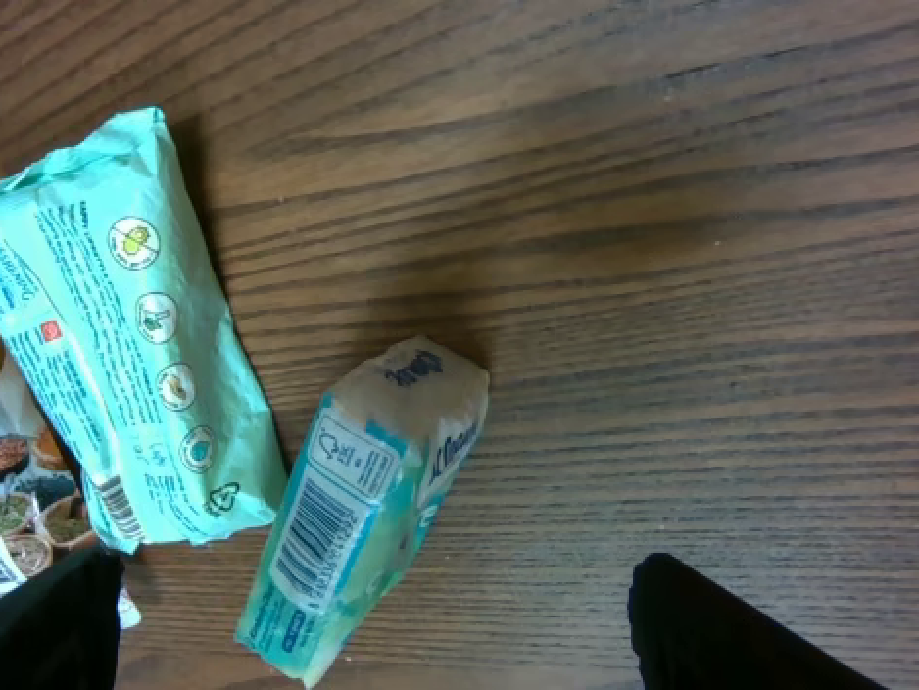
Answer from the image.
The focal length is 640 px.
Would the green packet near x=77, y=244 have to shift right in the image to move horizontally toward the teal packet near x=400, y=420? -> Yes.
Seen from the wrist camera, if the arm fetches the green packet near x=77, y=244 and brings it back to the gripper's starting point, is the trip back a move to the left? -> No.
